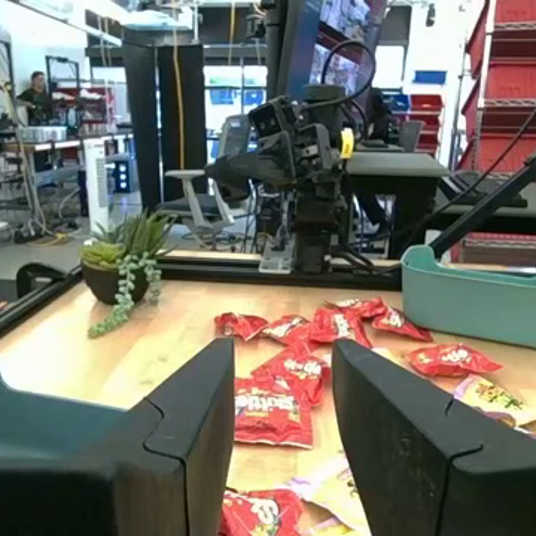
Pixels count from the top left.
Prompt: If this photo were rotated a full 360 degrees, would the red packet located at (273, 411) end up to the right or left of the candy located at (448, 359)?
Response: Left.

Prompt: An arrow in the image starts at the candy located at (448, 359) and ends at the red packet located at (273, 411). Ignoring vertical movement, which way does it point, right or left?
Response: Left.

